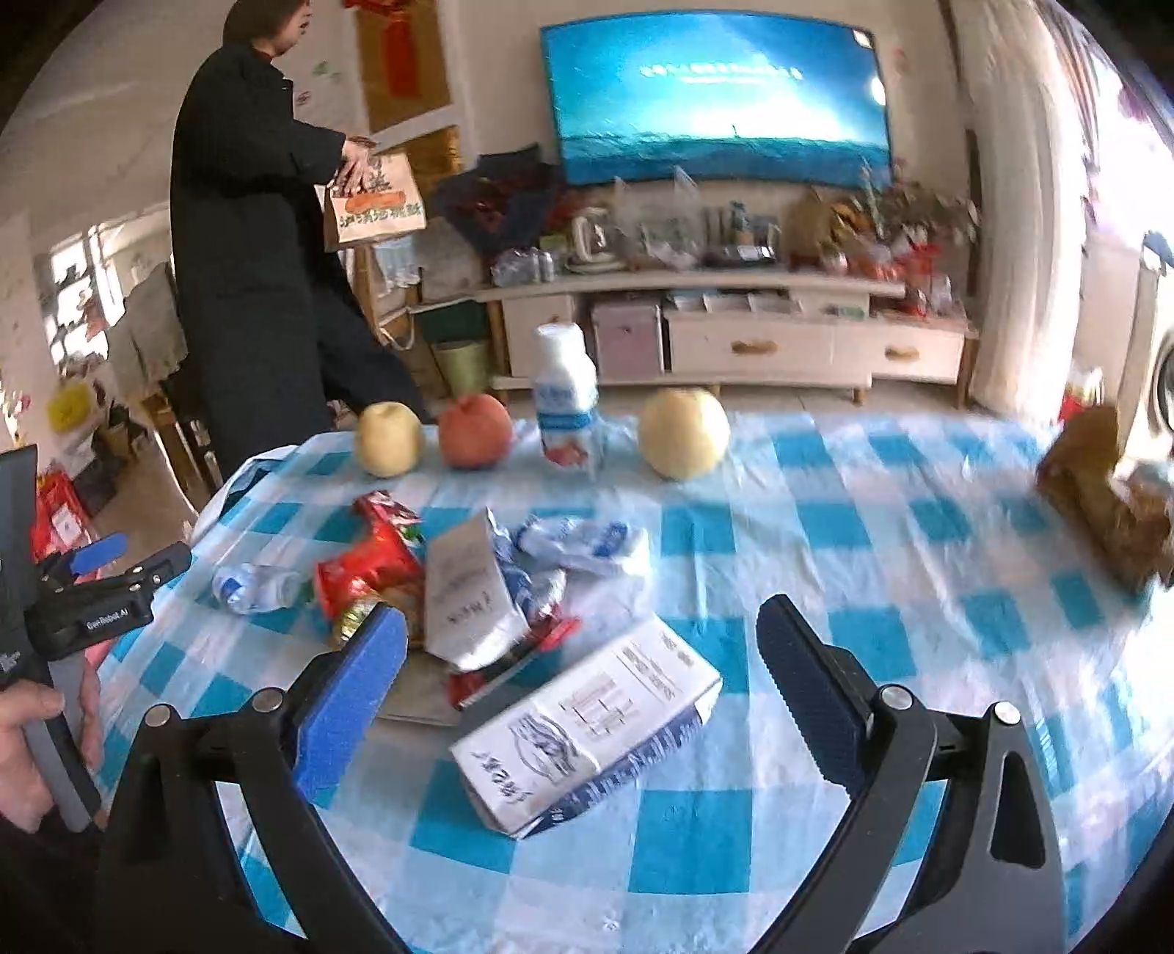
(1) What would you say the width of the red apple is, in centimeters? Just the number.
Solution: 7.6
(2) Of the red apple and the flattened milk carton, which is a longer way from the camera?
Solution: red apple
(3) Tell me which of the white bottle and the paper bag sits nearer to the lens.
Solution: white bottle
